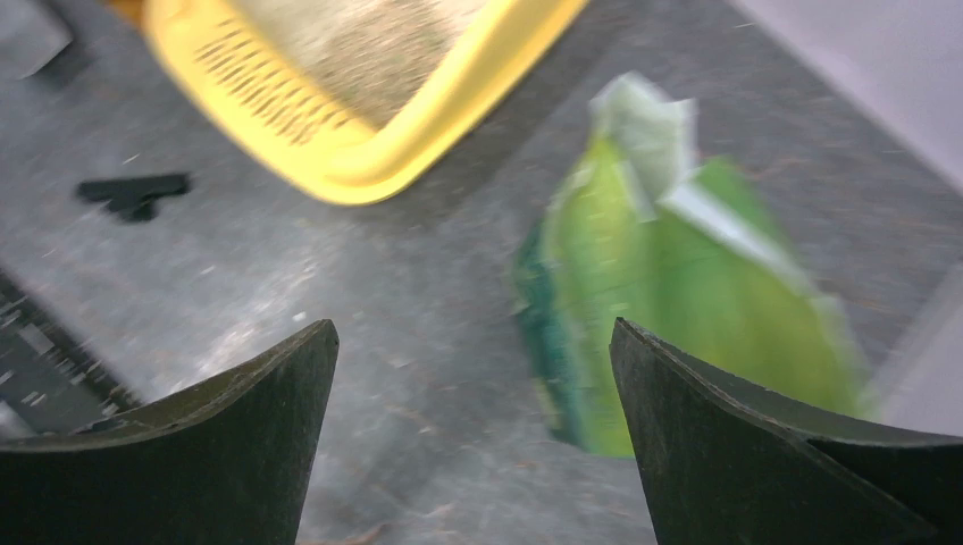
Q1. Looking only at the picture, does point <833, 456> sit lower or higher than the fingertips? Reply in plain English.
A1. Point <833, 456> is lower in the picture.

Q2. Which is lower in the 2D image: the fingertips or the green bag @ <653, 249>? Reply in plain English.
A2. In the 2D image, the fingertips appear lower than the green bag @ <653, 249>.

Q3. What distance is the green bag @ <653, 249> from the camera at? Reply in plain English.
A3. The distance from the camera to the green bag @ <653, 249> is 254 mm.

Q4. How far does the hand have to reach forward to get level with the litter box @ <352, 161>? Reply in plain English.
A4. Ignoring sideways offset, the litter box @ <352, 161> is ahead of the fingertips along the gripper's pointing direction by 229 mm.

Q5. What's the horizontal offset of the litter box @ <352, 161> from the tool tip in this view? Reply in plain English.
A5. To line the gripper up with the litter box @ <352, 161>, it needs to move 95 mm to the left.

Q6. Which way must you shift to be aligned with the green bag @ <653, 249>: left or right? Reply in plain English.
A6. To center on the green bag @ <653, 249>, the arm must translate right.

